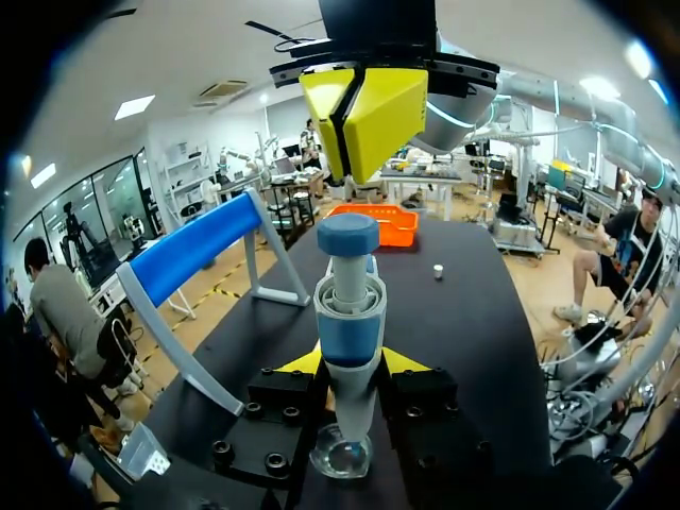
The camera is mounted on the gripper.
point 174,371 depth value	1107 millimetres
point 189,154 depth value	3289 millimetres
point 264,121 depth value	5097 millimetres
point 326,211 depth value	3408 millimetres
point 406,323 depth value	429 millimetres
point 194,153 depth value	3364 millimetres
